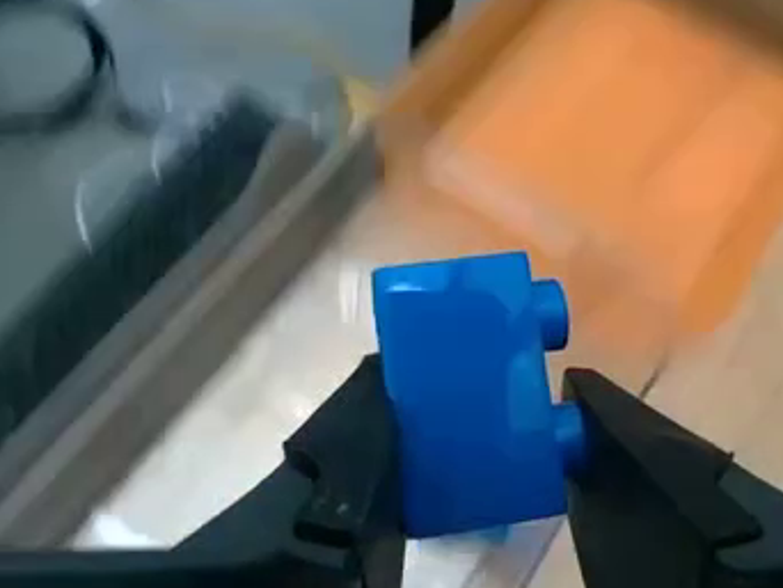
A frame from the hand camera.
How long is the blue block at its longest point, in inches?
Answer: 1.3 inches
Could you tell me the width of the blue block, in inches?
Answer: 0.8 inches
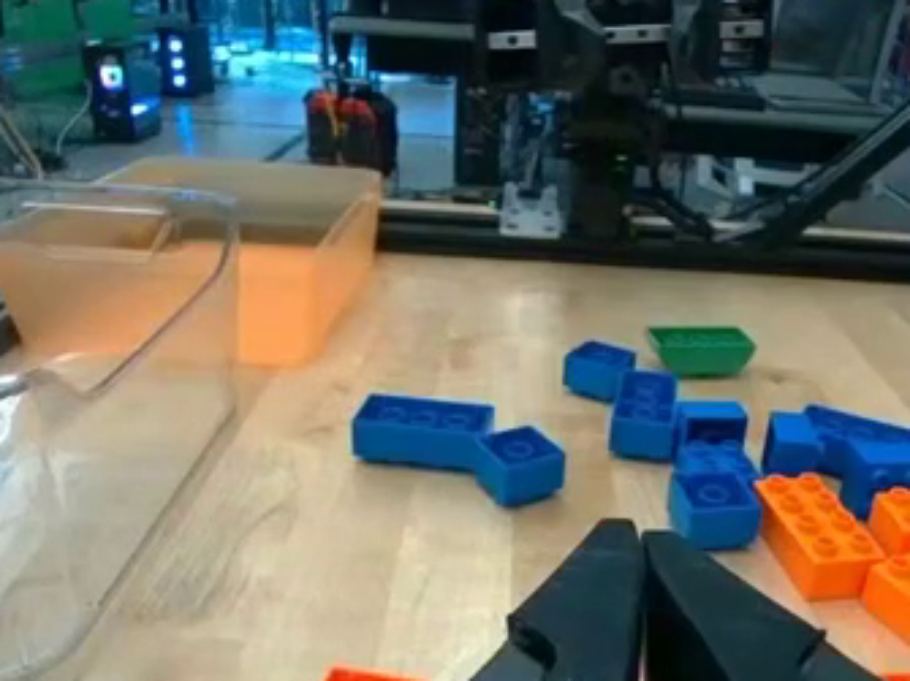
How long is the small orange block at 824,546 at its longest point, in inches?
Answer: 2.6 inches
